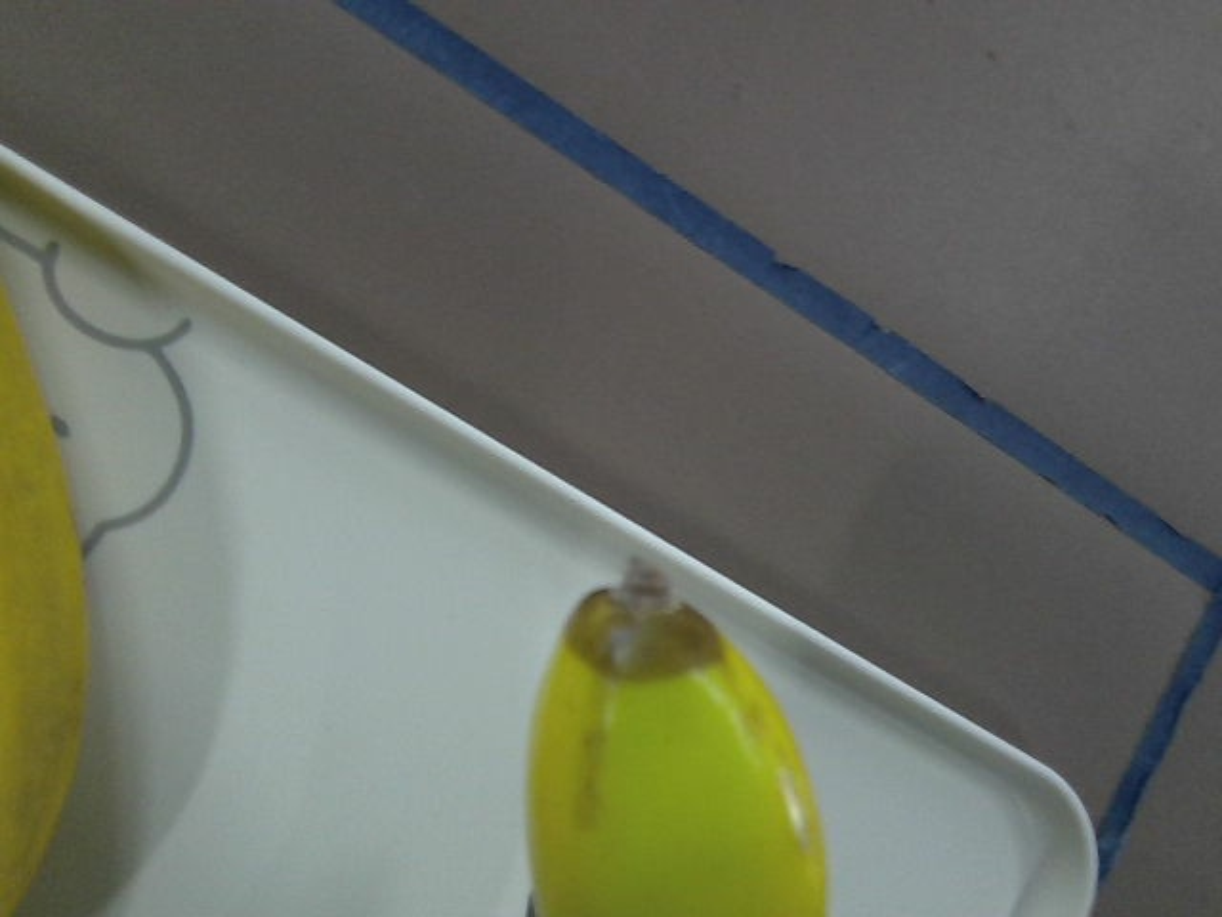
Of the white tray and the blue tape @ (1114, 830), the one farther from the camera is the blue tape.
